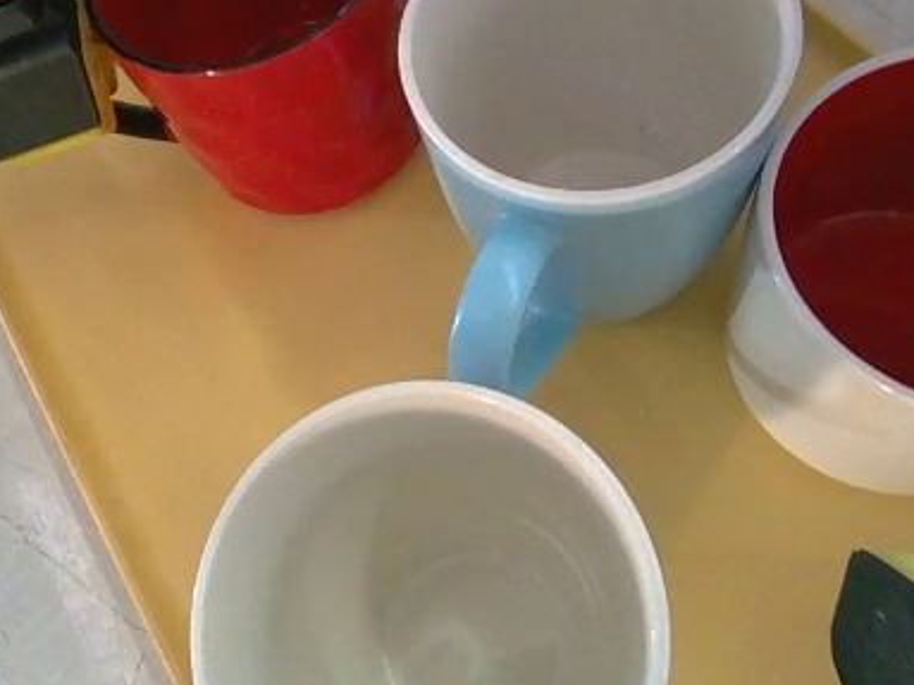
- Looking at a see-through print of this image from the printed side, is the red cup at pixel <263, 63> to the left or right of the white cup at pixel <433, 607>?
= left
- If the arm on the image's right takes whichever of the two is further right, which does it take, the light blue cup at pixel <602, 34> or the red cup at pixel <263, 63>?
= the light blue cup
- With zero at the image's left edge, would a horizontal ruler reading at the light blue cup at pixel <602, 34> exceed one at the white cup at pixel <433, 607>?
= yes
